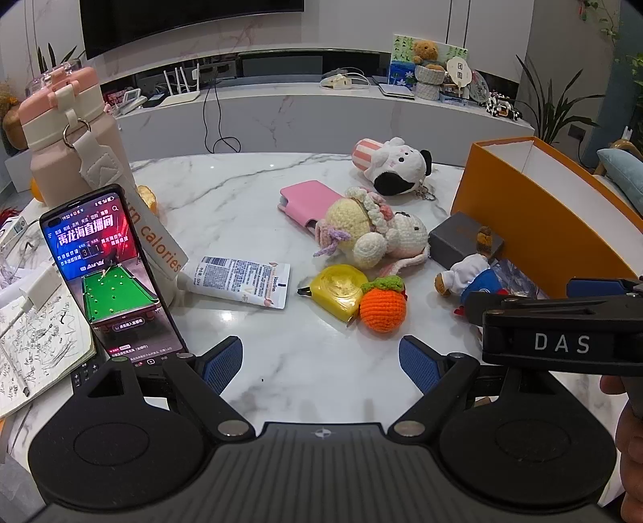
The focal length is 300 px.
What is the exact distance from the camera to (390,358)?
10.01 inches

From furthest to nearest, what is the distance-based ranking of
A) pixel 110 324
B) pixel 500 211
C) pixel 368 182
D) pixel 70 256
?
pixel 368 182 → pixel 500 211 → pixel 110 324 → pixel 70 256

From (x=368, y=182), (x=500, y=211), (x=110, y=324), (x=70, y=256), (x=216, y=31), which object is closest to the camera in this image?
(x=70, y=256)

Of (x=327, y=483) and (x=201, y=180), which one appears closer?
(x=327, y=483)

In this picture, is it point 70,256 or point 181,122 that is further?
point 181,122

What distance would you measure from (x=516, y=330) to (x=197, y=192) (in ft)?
1.483

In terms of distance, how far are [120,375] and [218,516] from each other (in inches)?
2.55

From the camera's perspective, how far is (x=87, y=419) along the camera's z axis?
5.0cm

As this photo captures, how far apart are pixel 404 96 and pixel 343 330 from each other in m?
1.281

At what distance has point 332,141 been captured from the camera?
1297 millimetres

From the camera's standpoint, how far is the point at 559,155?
0.354 metres

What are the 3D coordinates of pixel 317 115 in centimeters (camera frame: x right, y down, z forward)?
(-2.1, -67.8, 120.2)

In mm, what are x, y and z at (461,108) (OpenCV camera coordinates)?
(660, -758, 1163)

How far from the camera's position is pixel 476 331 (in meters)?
0.272

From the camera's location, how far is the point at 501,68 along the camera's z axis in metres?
1.134

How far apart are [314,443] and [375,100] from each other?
1354 mm

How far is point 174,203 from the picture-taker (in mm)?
410

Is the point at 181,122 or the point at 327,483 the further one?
the point at 181,122

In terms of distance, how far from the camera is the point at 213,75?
121.0cm

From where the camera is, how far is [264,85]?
1257mm

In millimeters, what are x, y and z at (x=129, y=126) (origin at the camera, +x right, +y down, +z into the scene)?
(-977, -719, 1159)

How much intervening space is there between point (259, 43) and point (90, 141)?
1433 mm

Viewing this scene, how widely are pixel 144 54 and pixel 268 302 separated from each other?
5.533 ft
